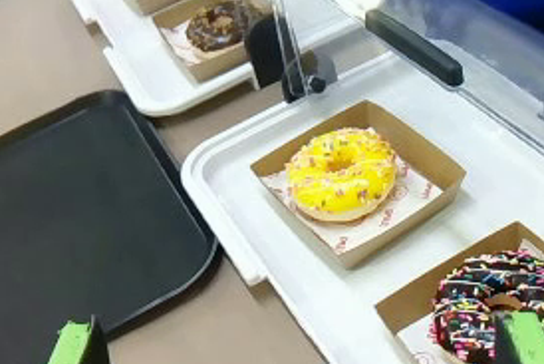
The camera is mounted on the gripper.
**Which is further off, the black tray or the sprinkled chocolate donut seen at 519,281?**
black tray

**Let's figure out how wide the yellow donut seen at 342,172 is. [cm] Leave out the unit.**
9.1

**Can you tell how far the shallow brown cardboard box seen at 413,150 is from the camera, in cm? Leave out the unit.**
60.9

